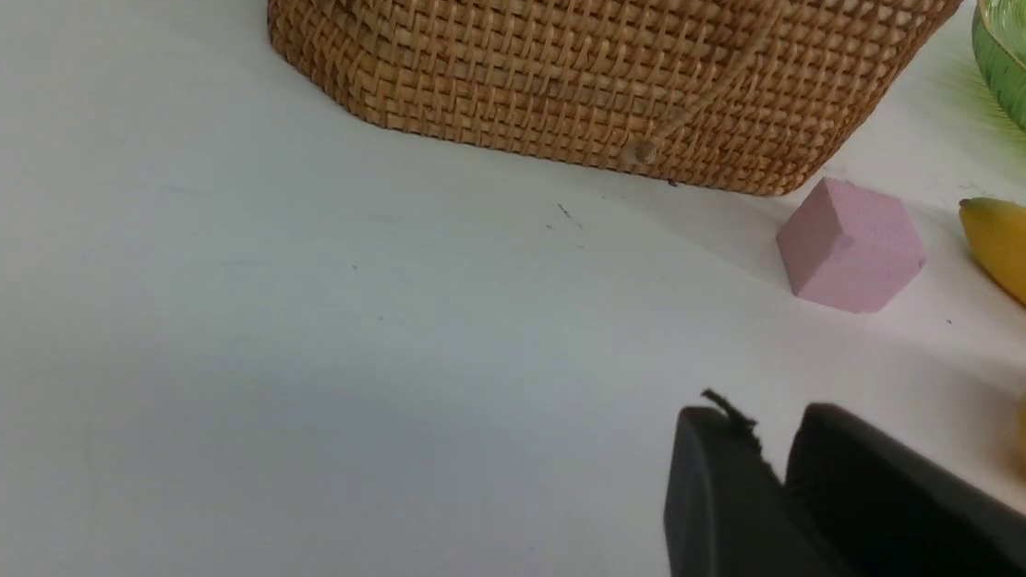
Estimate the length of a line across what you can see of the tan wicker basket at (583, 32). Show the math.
Physical size: about 24.7 cm
Edge pixels: (279, 54), (915, 54)
Apparent size = 915 - 279 = 636 px
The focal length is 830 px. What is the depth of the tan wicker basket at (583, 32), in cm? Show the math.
Distance = focal length * physical size / apparent size = 830 * 24.7 / 636 = 32.2 cm
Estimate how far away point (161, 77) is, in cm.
30.9
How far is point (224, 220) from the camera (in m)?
0.269
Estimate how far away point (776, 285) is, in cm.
33.0
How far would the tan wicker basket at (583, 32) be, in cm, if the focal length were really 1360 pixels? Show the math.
Distance = focal length * physical size / apparent size = 1360 * 24.7 / 636 = 52.8 cm
